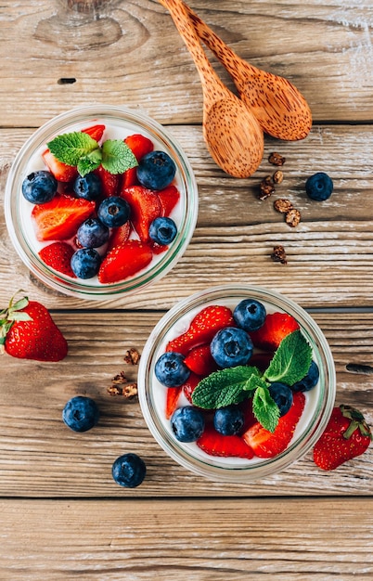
the mint leaf at (225, 387) tip-to-tip length: 2.8 cm
the blueberry at (231, 347) breadth: 1.6 cm
the mint leaf at (225, 387) width across: 1.4 cm
